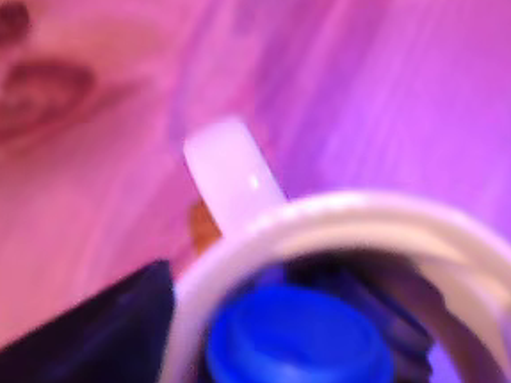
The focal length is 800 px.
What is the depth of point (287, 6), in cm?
24.3
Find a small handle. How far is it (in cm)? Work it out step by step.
Location: (235, 182)
Opposite edges: (200, 191), (263, 158)
Apparent span = sqrt((263 - 200)^2 + (191 - 158)^2) = 71 px
Real span: about 1.4 cm
Depth = focal length * real span / apparent span = 800 * 1.4 / 71 = 15.8 cm
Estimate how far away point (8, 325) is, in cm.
21.3
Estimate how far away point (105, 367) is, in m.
0.104
